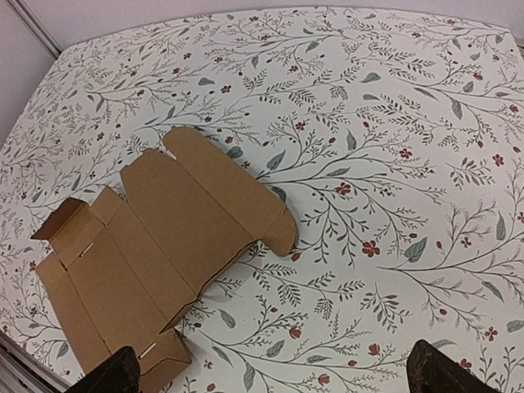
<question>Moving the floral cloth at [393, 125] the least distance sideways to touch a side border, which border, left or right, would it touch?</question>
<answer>right</answer>
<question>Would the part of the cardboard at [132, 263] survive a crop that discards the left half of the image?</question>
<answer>no</answer>
